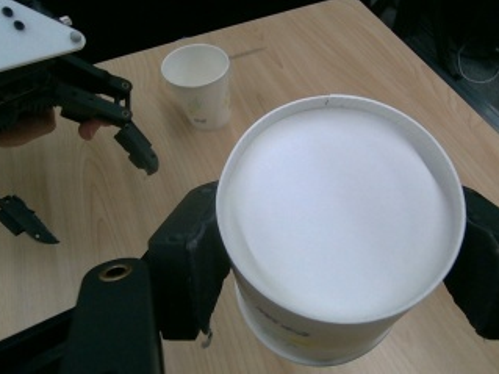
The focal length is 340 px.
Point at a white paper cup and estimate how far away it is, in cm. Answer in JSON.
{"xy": [338, 233], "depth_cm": 7.9}
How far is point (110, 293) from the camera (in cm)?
6.2
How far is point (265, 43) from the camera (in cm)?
52.0
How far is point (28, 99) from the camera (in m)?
0.226
